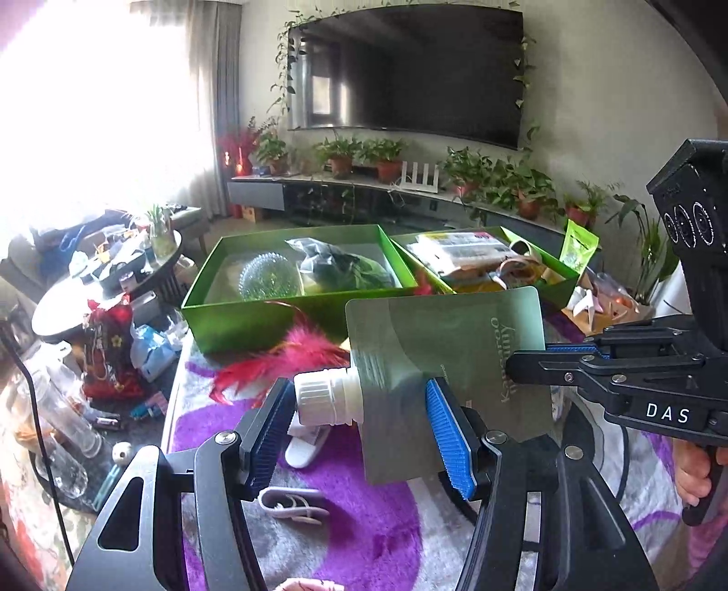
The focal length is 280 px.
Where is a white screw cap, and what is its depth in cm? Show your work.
Position in the image: (325, 397)
Edges: (326, 369), (332, 425)
Apparent span = √((332 - 326)² + (425 - 369)²) = 56 px
Physical span ≈ 2.5 cm
Depth = focal length · physical span / apparent span = 280 · 2.5 / 56 = 12.5 cm
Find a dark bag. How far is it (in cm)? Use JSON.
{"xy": [346, 267], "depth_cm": 37.3}
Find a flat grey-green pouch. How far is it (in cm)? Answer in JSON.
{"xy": [446, 345], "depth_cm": 13.5}
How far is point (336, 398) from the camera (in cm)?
11.6
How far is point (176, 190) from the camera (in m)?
2.064
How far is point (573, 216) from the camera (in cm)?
107.6
